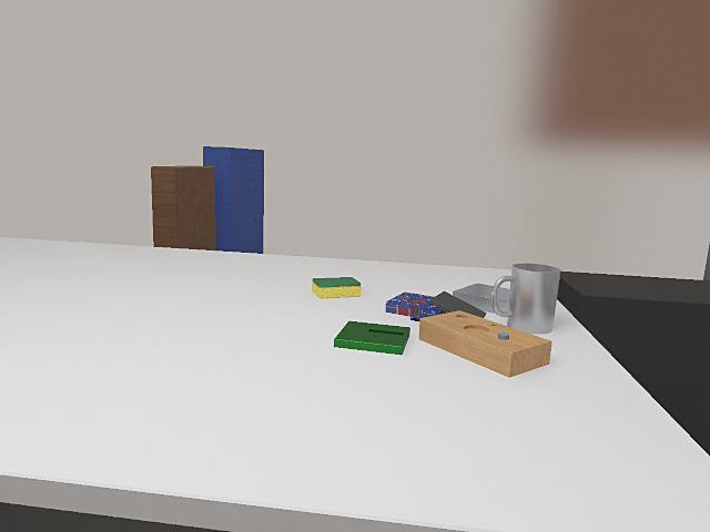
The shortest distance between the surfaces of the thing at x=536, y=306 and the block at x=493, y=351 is 5.3 cm.
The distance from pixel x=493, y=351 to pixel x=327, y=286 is 40.9 cm.
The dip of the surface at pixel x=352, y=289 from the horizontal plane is 88°.
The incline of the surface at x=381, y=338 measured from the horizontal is 1°.
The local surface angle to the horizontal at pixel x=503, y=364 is 90°.
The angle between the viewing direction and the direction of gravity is 79°.
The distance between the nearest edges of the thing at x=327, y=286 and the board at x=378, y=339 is 18.2 cm.
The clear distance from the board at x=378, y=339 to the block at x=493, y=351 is 1.5 cm.
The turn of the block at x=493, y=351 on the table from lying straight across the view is 53°.
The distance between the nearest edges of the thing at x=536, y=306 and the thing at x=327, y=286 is 27.5 cm.
